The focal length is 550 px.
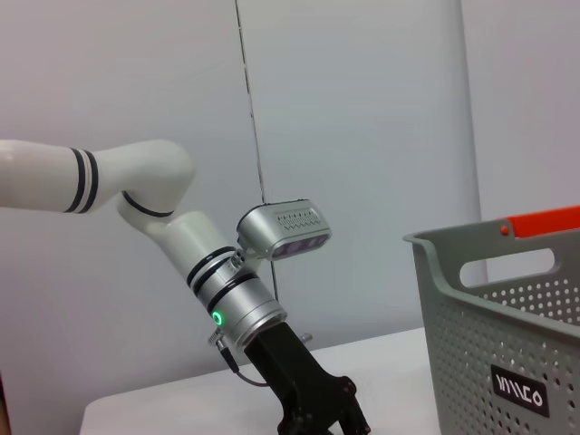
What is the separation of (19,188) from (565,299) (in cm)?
53.1

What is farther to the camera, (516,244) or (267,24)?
(267,24)

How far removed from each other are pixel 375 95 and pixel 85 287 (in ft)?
1.743

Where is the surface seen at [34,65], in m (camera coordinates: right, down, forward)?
(-0.365, -0.215, 0.776)

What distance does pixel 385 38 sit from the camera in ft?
2.870

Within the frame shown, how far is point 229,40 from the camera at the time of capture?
82.9cm

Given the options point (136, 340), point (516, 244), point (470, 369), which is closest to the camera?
point (470, 369)

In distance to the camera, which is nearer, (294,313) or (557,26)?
(557,26)

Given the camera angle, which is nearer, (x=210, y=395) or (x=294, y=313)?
(x=210, y=395)

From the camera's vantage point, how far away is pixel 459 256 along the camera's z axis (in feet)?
1.792

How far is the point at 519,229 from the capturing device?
0.566 metres

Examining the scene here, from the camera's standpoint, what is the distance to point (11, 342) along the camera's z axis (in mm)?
786

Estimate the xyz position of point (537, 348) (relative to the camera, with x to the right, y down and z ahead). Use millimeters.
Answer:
(152, 81, 348)

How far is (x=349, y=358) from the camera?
768 millimetres

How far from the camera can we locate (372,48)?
873 millimetres

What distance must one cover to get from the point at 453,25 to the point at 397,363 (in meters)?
0.543

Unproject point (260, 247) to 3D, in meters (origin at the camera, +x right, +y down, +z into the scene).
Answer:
(-0.032, 0.027, 0.503)

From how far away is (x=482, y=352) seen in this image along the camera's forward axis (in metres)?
0.413

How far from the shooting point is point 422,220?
0.916m

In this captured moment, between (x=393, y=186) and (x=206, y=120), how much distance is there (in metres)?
0.319

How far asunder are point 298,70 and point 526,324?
23.65 inches

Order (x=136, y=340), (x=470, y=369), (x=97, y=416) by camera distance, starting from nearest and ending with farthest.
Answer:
(x=470, y=369), (x=97, y=416), (x=136, y=340)

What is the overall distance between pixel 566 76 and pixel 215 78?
1.589 feet
